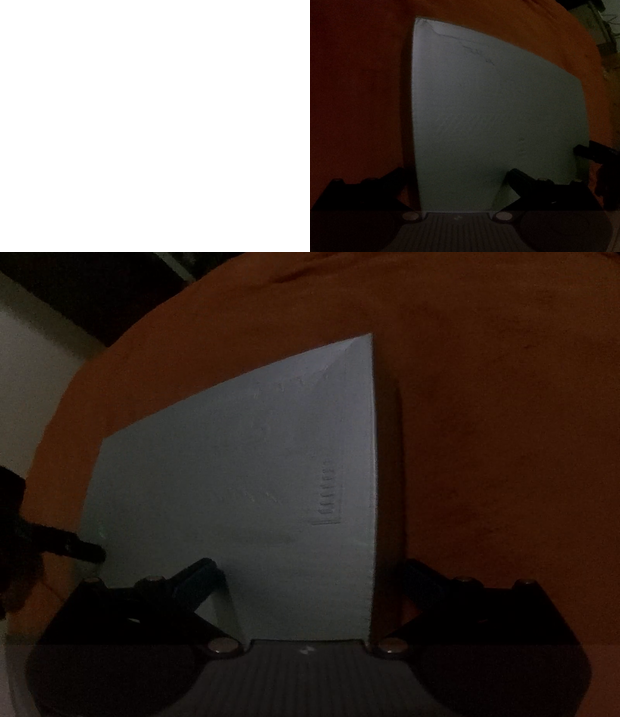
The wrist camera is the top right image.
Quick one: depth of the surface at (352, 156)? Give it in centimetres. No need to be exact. The surface at (352, 156) sits about 11 cm away.
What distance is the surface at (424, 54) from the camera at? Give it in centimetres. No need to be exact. Maybe 13 cm.
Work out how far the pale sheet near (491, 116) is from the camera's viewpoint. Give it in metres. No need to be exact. About 0.14 m from the camera.
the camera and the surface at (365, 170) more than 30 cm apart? no
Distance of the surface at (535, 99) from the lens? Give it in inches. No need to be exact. The camera is 7 in from the surface at (535, 99).
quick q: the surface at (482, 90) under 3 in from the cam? no
